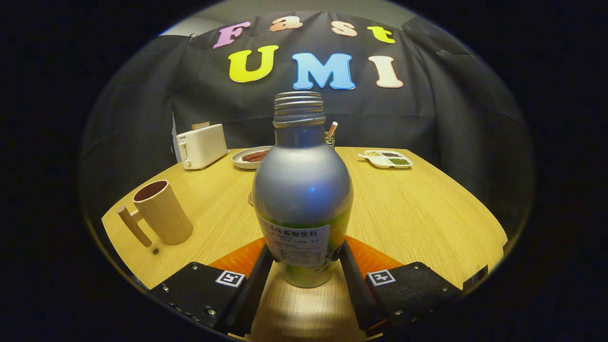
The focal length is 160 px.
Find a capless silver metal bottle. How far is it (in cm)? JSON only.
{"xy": [302, 185], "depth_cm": 7.5}
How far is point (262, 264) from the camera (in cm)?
9.6
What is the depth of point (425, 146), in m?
0.636
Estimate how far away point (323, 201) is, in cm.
7.7
